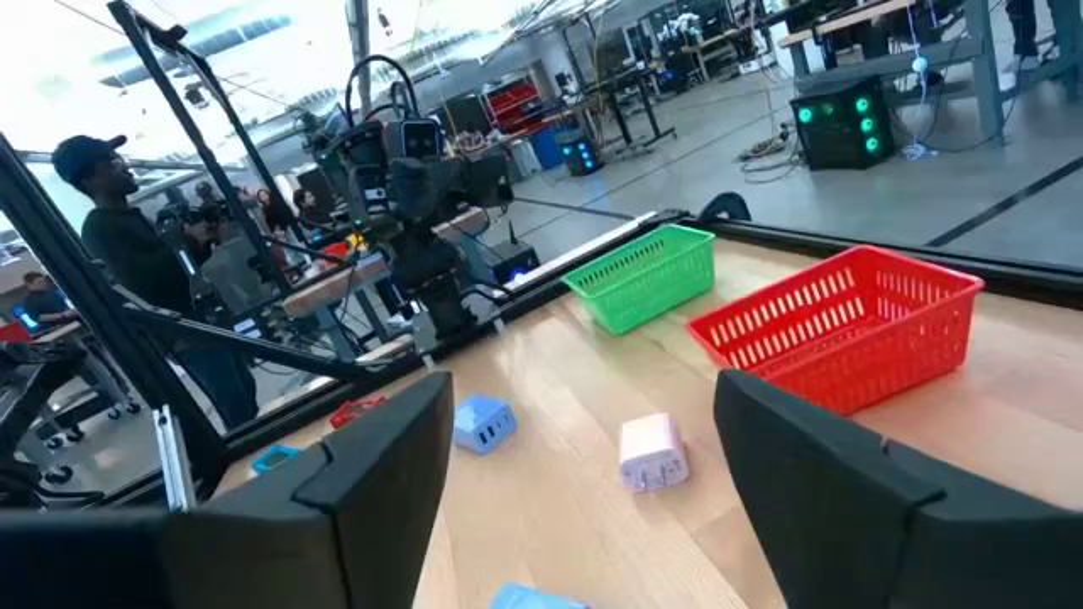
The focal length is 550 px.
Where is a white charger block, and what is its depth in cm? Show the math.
Position in the image: (652, 449)
Edges: (641, 419), (658, 488)
Apparent span = sqrt((658 - 641)^2 + (488 - 419)^2) = 71 px
Physical span ≈ 4.8 cm
Distance from the camera = focal length * physical span / apparent span = 550 * 4.8 / 71 = 37.2 cm
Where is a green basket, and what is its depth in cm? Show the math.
Position in the image: (652, 273)
Edges: (587, 308), (712, 243)
Apparent span = sqrt((712 - 587)^2 + (308 - 243)^2) = 141 px
Physical span ≈ 14.9 cm
Distance from the camera = focal length * physical span / apparent span = 550 * 14.9 / 141 = 58.1 cm
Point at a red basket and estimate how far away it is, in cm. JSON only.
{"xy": [809, 323], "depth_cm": 42.1}
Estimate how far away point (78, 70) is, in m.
3.38
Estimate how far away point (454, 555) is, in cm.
37.8
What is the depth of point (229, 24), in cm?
382.3
